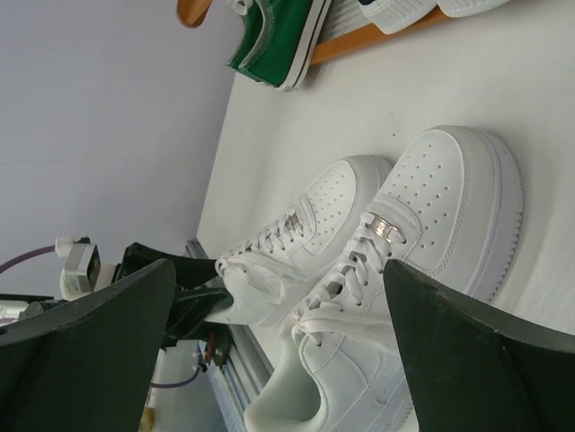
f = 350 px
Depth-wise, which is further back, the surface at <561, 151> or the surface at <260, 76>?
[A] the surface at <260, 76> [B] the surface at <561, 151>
A
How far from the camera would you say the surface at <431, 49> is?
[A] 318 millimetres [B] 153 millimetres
A
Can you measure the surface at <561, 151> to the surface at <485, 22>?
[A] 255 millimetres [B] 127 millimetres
B
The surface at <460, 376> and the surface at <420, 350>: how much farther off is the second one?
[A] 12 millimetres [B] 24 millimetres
B
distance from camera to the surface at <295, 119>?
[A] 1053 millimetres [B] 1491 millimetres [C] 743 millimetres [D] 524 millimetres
D
